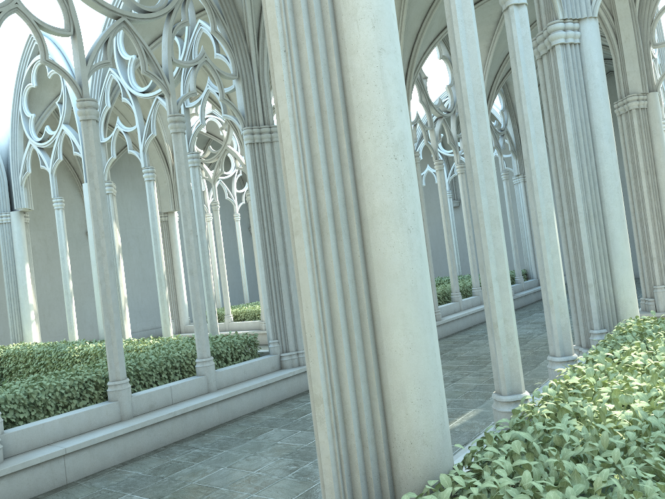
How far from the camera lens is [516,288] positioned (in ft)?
56.4

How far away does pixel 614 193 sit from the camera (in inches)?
237

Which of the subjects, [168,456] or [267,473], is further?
[168,456]

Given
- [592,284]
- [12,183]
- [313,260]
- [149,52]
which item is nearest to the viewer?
[313,260]

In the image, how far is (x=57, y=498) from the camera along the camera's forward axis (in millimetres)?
5254

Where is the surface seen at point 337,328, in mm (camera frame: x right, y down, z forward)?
(20, 316, 2306)

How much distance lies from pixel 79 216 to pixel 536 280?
51.1ft

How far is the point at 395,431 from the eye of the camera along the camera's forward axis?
2316mm

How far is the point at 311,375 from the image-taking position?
90.6 inches

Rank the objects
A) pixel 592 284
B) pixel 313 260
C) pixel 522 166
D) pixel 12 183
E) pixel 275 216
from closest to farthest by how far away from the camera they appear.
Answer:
pixel 313 260
pixel 592 284
pixel 275 216
pixel 12 183
pixel 522 166

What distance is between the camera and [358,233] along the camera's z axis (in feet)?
7.72

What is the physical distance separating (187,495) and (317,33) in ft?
13.5

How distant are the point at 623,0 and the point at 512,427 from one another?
943 centimetres

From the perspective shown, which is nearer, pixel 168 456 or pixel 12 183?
pixel 168 456

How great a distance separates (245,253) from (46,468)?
68.1 ft

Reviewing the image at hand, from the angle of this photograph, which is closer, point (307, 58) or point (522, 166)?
point (307, 58)

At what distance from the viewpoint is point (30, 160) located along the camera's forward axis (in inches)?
526

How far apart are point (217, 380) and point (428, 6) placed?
29.3 feet

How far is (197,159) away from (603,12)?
7.51 metres

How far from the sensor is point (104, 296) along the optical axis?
6.58 metres

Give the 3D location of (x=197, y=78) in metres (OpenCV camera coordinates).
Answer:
(-3.51, -4.45, 14.98)

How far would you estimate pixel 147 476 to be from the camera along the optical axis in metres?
5.56

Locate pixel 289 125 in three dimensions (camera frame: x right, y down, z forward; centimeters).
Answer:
(-17, -49, 230)
